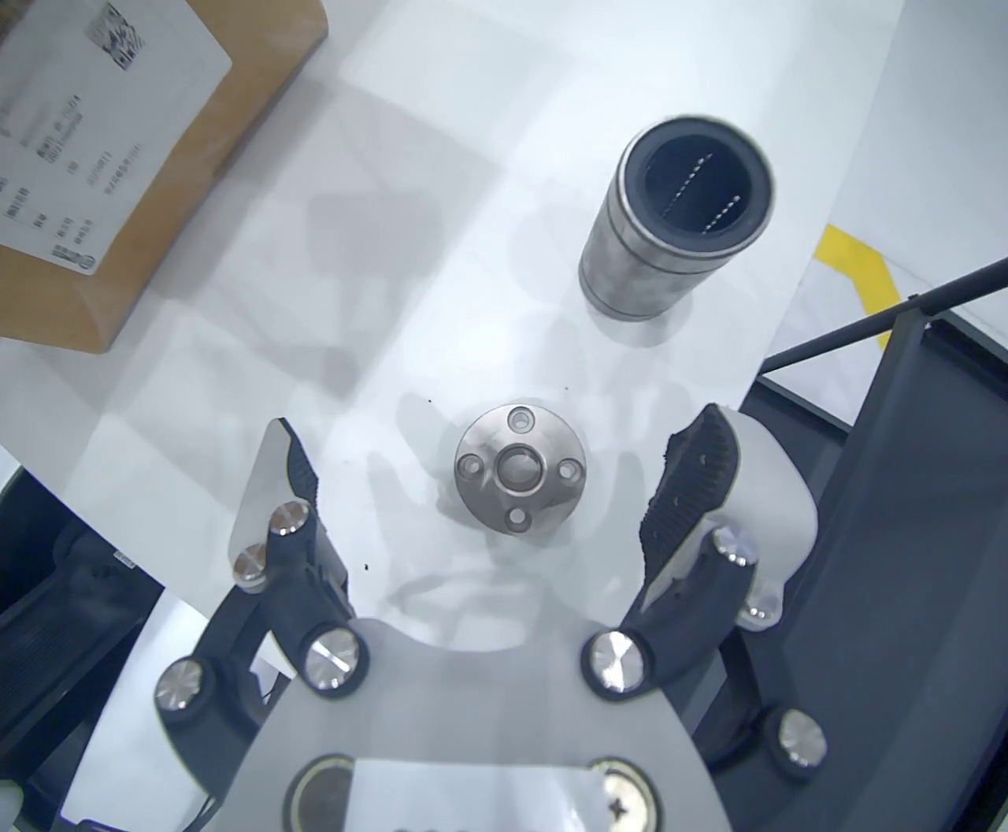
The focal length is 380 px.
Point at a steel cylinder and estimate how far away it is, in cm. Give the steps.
Position in the image: (691, 189)
Opposite edges: (621, 157), (711, 271)
Apparent size = sqrt((711 - 621)**2 + (271 - 157)**2) = 145 px
True size ~ 4.8 cm
Depth = focal length * true size / apparent size = 380 * 4.8 / 145 = 12.6 cm
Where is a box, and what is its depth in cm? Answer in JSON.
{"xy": [127, 105], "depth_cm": 14.8}
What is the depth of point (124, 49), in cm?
13.5
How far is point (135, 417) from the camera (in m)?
0.200
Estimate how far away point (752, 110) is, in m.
0.186
